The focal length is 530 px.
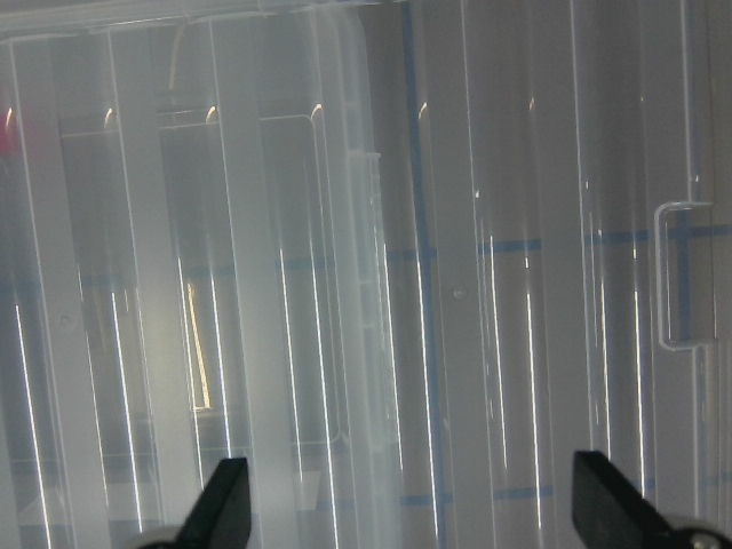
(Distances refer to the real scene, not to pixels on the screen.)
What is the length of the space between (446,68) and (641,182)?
207 millimetres

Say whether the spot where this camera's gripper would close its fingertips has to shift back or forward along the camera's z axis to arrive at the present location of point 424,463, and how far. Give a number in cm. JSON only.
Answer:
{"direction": "forward", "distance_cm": 35.5}

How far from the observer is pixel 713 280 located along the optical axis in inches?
19.46

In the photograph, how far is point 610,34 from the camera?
477 millimetres

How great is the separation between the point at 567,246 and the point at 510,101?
0.470ft

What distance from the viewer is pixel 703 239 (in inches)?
19.34

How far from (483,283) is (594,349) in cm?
12.3

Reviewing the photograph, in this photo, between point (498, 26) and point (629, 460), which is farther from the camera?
point (629, 460)

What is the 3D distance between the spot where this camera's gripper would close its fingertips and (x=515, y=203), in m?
0.38

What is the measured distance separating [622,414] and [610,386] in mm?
31

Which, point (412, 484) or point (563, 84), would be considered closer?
point (563, 84)

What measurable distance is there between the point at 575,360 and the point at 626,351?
0.157 feet

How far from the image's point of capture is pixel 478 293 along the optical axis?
1.639 ft

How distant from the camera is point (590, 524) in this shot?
0.442 feet

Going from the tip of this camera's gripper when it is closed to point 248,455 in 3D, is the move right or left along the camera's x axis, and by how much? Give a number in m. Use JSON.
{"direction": "left", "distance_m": 0.118}

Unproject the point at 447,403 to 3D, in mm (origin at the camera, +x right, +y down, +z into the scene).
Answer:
(76, 123, 509)

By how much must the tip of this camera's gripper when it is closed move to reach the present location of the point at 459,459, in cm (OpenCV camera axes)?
(7.6, 12.1, 35.4)

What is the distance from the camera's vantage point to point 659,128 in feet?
1.59

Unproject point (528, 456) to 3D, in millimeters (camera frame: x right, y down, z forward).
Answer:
(155, 176, 513)

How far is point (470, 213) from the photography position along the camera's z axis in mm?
493

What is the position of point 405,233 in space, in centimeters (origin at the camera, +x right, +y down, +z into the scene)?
(3.5, -3.8, 49.5)

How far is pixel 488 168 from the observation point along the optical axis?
48.9 cm

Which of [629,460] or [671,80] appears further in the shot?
[629,460]

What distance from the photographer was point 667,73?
1.571ft

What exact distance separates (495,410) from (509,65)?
32.0 cm
